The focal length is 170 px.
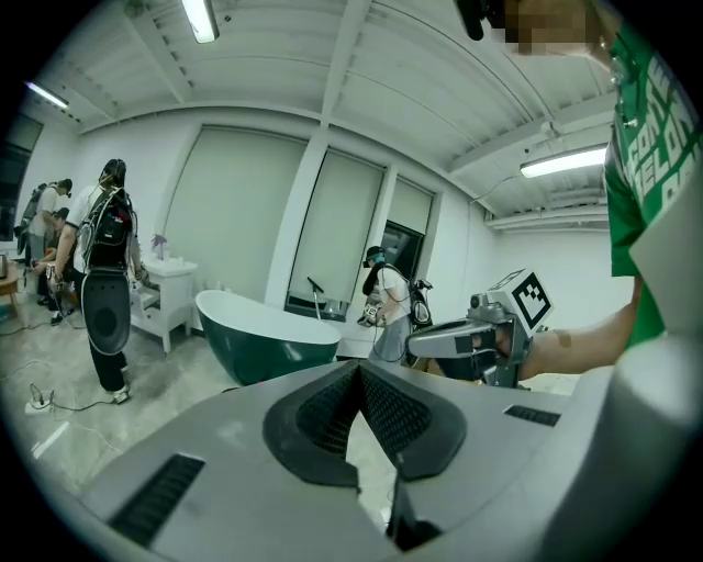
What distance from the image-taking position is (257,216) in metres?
1.610

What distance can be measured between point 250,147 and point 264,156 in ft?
0.732

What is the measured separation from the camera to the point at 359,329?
6.292 feet

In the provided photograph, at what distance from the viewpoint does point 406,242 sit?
2.224 m

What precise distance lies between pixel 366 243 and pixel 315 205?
0.743 meters

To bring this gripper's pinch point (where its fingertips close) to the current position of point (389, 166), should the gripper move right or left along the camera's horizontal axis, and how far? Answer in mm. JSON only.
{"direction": "right", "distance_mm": 432}

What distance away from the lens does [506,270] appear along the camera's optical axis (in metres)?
2.119

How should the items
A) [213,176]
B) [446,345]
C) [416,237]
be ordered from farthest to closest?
[416,237] → [213,176] → [446,345]

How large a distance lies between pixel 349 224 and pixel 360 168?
2.477 feet

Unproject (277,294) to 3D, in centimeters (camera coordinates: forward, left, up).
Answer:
(165.8, 81.2, -15.2)

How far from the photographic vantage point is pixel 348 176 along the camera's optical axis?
1.838 metres

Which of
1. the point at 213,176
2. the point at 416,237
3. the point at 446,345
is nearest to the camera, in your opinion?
the point at 446,345

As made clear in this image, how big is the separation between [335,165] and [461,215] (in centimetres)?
189.6

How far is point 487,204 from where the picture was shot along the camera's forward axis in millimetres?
2028

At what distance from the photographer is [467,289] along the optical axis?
226.5 centimetres

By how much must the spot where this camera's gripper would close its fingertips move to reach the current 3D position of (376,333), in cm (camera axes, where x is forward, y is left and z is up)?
(187.1, -26.0, -59.7)

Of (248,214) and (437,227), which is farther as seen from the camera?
(437,227)

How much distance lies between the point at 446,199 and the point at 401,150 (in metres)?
0.909

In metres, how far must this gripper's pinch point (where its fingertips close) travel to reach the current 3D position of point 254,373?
1.418

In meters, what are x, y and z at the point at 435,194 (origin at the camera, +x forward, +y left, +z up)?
(2.125, -1.180, 1.249)

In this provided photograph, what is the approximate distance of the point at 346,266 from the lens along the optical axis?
6.516 ft

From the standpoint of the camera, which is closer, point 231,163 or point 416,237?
point 231,163

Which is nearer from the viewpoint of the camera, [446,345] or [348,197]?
[446,345]

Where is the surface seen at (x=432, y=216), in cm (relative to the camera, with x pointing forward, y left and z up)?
(213.9, -109.8, 90.0)

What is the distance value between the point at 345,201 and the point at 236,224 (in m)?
1.272

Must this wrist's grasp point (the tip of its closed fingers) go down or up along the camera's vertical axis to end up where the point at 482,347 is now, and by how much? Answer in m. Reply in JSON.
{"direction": "down", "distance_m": 0.025}

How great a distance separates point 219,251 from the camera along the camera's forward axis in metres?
1.535
